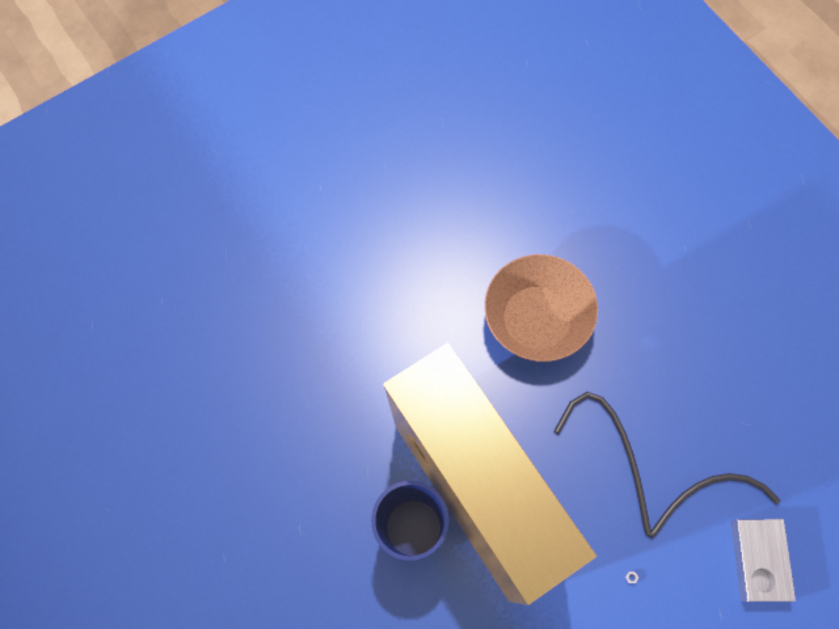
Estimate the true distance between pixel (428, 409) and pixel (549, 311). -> Approx. 25.2 centimeters.
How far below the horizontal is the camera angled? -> Approx. 71°.
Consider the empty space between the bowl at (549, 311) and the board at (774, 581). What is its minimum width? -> Approx. 21.1 centimeters.
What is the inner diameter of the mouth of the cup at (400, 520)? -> Approx. 5.8 centimeters.
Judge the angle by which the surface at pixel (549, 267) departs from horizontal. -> Approx. 60°.
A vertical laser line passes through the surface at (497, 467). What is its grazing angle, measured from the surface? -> Approx. 90°.
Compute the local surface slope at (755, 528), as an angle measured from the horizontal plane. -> Approx. 0°.
